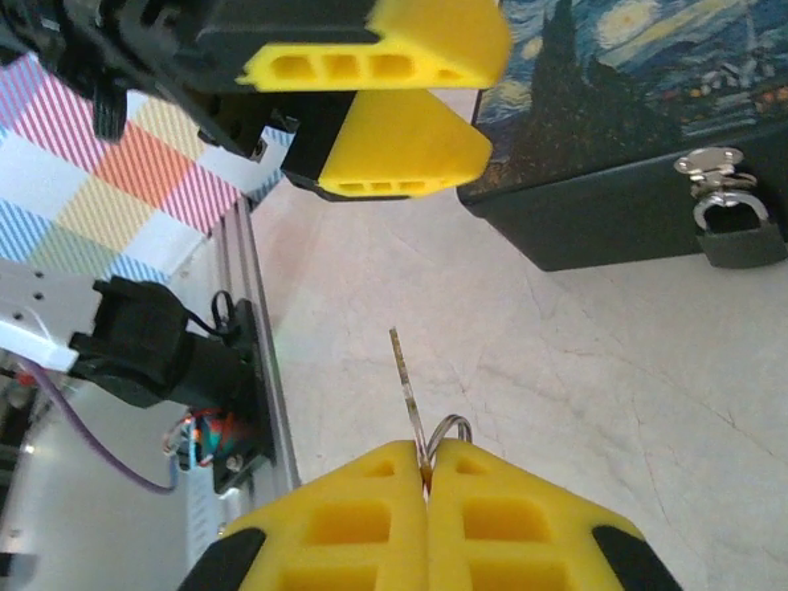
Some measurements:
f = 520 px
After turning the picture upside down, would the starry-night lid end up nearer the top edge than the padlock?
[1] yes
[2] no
2
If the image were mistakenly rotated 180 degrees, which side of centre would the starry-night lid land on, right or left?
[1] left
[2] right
1
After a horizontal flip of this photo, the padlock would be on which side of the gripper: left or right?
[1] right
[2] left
2
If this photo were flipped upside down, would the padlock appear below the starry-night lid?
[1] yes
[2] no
2
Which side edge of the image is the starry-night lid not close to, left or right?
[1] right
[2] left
2
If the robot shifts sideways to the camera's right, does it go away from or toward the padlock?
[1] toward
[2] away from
1
